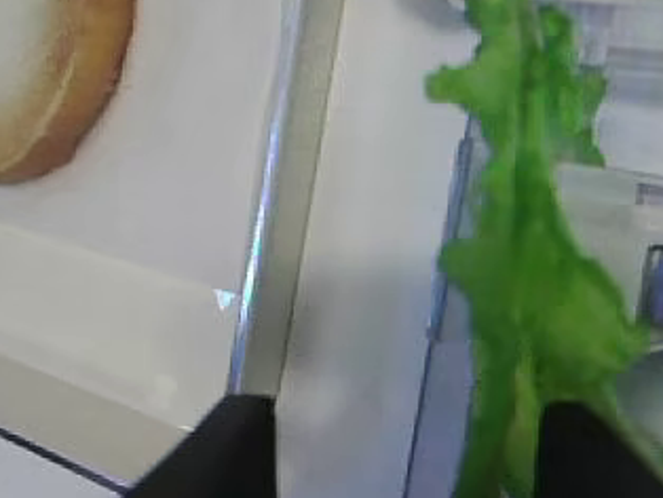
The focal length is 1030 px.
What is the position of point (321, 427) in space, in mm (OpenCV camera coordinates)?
(-2, 43, 249)

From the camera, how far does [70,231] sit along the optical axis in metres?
0.302

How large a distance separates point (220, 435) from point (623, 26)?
0.135 meters

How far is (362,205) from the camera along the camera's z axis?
24.2 cm

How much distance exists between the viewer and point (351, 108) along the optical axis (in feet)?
0.801

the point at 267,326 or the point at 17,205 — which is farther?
the point at 17,205

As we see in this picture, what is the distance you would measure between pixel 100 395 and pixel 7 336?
4.4 cm

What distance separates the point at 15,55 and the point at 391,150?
11.5 cm

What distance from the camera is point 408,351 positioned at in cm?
23.4

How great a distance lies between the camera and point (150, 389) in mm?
283

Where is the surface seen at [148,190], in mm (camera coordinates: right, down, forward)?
(-49, -16, 282)

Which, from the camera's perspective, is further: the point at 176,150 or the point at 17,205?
the point at 17,205

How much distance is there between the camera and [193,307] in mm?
272

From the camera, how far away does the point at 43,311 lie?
31.0 cm

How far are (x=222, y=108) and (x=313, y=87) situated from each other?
0.031 meters

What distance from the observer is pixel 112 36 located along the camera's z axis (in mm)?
279

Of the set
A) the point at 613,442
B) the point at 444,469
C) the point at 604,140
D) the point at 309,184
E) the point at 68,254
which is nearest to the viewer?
the point at 613,442

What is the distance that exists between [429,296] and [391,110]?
44 mm

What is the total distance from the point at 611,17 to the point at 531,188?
10.8 centimetres

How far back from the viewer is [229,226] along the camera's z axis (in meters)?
0.264

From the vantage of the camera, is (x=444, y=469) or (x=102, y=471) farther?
(x=102, y=471)

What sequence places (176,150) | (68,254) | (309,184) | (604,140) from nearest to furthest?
(604,140), (309,184), (176,150), (68,254)

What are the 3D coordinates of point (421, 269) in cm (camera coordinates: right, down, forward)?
(2.0, 0.5, 23.2)
